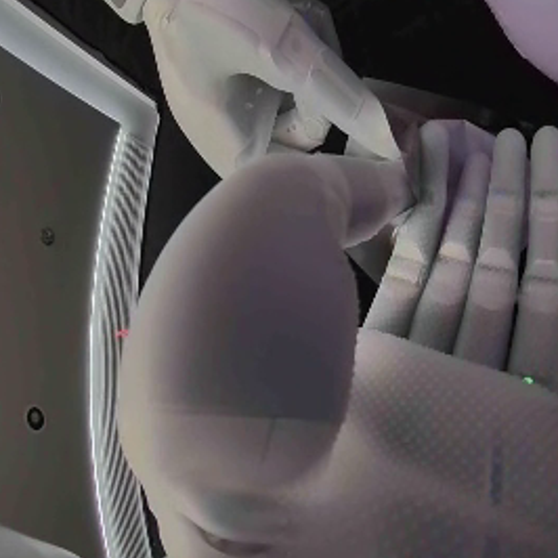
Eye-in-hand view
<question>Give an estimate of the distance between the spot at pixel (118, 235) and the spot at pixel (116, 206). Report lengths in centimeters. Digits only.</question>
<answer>11.4</answer>
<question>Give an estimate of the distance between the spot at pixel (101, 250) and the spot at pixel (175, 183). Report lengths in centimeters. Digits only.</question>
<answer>44.8</answer>
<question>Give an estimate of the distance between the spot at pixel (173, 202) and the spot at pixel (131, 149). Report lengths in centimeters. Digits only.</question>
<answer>41.1</answer>
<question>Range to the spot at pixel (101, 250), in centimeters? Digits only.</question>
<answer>123.5</answer>
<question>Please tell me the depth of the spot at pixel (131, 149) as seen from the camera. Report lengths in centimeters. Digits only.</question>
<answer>132.4</answer>
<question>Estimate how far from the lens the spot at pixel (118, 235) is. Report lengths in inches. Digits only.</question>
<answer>51.0</answer>
